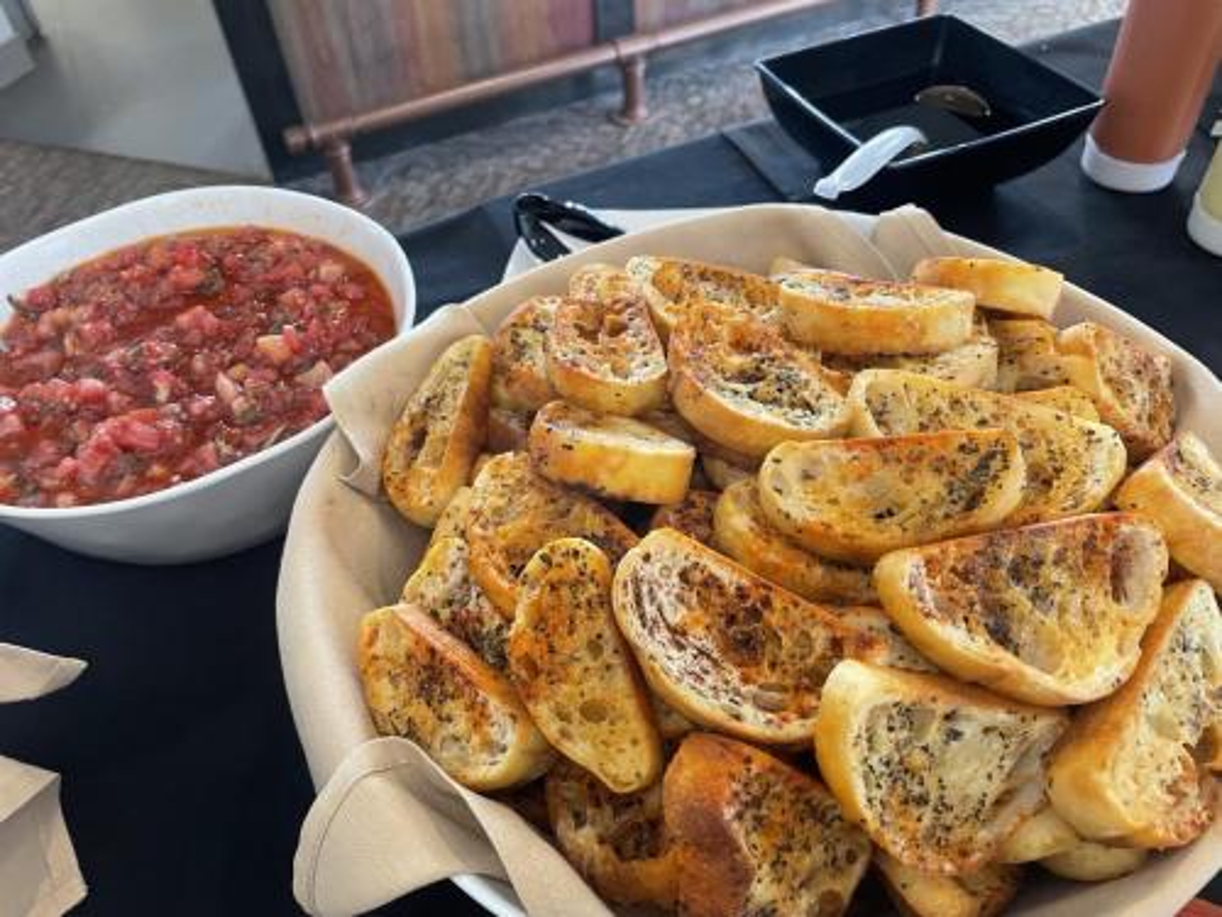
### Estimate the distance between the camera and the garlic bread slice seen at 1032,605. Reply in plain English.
Close to 40.9 centimeters.

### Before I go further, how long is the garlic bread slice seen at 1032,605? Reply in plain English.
8.0 centimeters.

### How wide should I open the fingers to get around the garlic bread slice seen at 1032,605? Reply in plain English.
My estimate is 5.1 centimeters.

